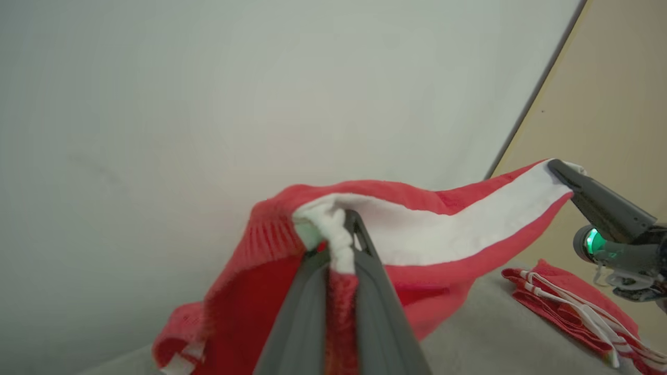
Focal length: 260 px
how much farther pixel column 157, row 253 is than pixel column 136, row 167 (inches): 1.7
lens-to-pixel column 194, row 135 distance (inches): 9.5
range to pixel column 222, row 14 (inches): 8.5
